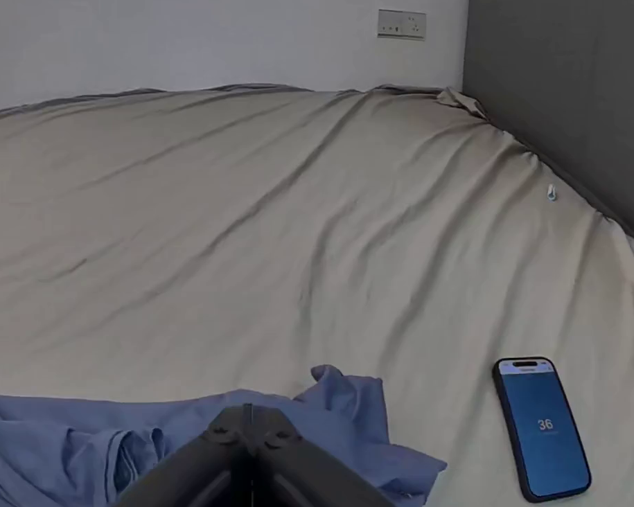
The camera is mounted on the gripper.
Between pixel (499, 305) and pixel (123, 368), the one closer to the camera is pixel (123, 368).
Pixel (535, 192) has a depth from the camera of 720 mm.
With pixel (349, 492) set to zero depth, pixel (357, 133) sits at 854 mm.
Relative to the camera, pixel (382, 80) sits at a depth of 1374 mm.
